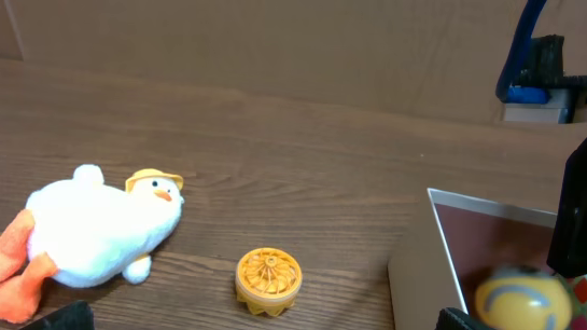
- A cursor meant for the duck at pixel (88, 228) was placed on the yellow disc at pixel (268, 270) by mistake. Which direction, as seen in this photo, corrects it: right or left?
= left
- Imagine showing someone this image flipped left-to-right; which object would they see farther left, the yellow disc at pixel (268, 270) or the yellow-green ball at pixel (521, 298)?
= the yellow-green ball
- Does nudging the yellow-green ball at pixel (521, 298) on its left side, as the camera sees it, move it closer or farther, relative to the duck at pixel (88, 228)?
= farther
